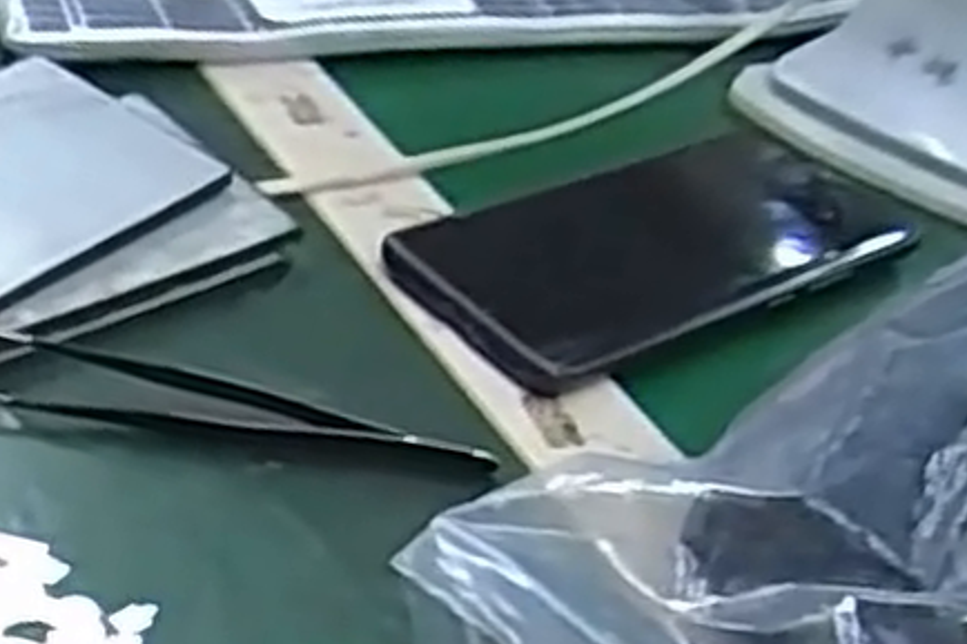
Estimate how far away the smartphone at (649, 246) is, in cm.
47.2
